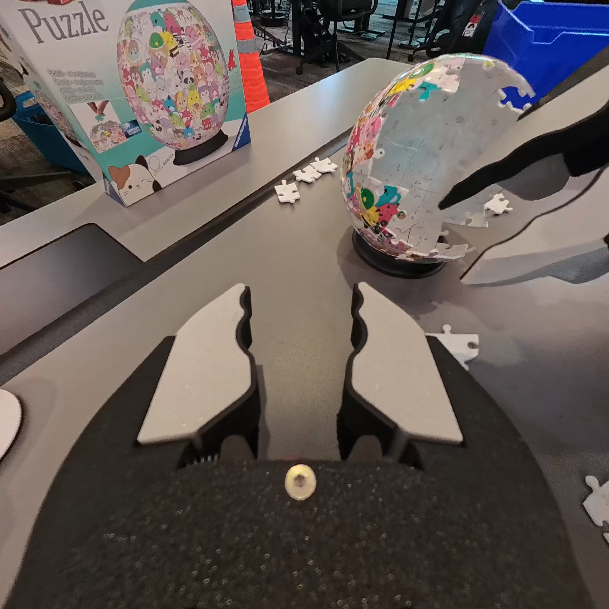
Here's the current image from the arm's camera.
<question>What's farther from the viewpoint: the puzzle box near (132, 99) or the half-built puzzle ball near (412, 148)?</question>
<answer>The puzzle box, by depth.</answer>
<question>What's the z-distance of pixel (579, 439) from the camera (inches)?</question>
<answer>It's 6.1in away.</answer>
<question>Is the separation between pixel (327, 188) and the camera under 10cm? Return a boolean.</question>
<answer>False</answer>
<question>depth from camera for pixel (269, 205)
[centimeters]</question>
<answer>About 28.1cm.</answer>
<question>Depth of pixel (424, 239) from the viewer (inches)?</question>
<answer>It's 6.8in away.</answer>
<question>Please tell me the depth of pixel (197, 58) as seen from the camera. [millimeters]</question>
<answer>Close to 256mm.</answer>
